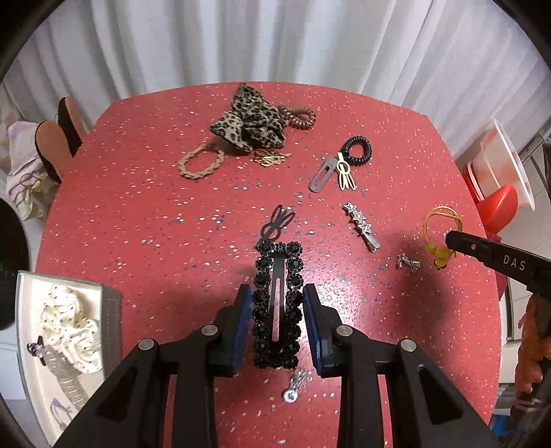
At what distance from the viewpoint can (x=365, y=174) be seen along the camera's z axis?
0.26m

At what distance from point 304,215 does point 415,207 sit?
16.7cm

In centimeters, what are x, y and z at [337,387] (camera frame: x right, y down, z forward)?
(5.8, 14.6, 16.1)

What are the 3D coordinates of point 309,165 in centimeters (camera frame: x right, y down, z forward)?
(4.0, -8.9, 25.7)

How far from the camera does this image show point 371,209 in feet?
0.79

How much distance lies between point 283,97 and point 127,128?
28.4cm

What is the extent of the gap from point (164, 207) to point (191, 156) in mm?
78

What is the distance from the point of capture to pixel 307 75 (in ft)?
1.57

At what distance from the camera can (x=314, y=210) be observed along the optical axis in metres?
0.23

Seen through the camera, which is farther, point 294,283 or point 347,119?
point 347,119

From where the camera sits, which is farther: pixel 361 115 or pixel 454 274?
pixel 361 115

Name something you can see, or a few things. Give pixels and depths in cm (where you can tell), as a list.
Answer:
- pale ridged clip (67,383)
- white tray (24,331)
- cream dotted scrunchie (74,327)
- silver star clip (359,219): 22.4 cm
- small sparkly earring (407,263): 21.4 cm
- lilac bead (35,349)

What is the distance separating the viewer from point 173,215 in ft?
0.70

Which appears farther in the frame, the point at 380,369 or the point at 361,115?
the point at 361,115

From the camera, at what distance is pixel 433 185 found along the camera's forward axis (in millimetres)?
277

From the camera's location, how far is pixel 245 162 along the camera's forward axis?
9.84 inches

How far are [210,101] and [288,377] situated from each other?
409 millimetres

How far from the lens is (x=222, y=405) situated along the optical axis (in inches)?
5.73
